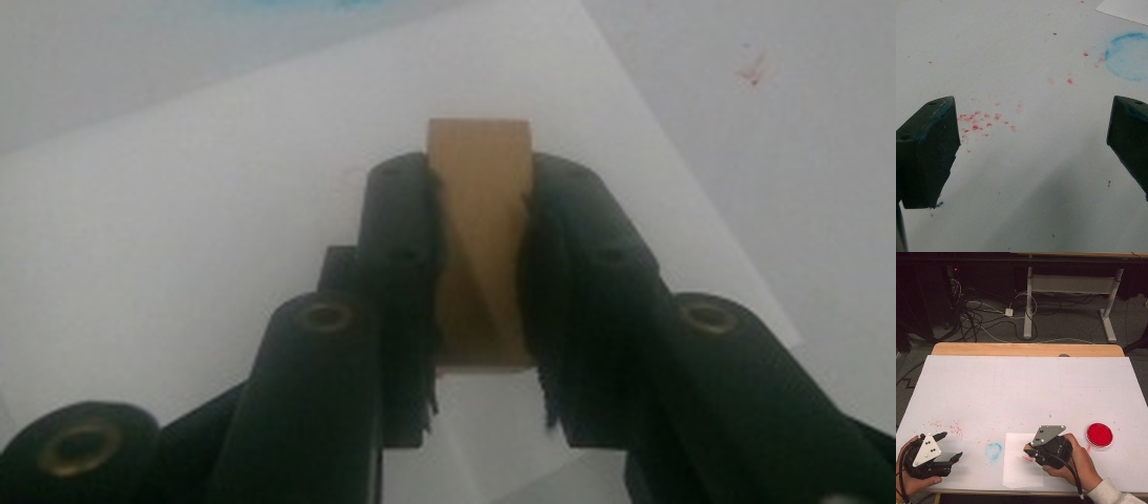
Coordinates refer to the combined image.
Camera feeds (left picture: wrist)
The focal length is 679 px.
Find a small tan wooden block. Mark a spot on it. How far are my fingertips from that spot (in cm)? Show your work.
Where the fingertips would meet: pixel (475, 231), depth: about 11.2 cm
Small tan wooden block: pixel (480, 228), depth: about 10.2 cm
Forward = object depth - fingertip depth = 10.2 - 11.2 = -1.0 cm
Right of the fingertips: about 0.0 cm
Down from the fingertips: about -0.1 cm
Distance = sqrt(forward^2 + right^2 + down^2) = sqrt((-1.0)^2 + 0.0^2 + (-0.1)^2) = 1.0 cm
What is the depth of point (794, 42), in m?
0.181
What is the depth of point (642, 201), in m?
0.158
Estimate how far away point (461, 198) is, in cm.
10.5
